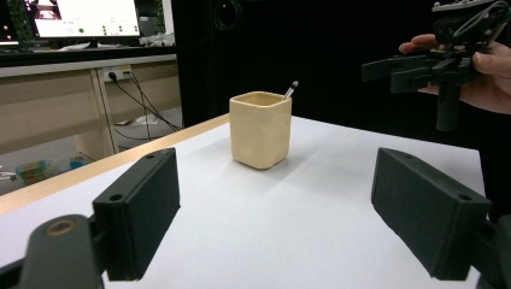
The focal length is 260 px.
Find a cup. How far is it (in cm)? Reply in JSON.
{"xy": [259, 108], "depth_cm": 38.7}
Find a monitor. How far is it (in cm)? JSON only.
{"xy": [94, 21], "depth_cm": 169.7}
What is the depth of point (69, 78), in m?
1.37
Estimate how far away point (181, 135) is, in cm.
62.2
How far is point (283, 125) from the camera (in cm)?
42.1
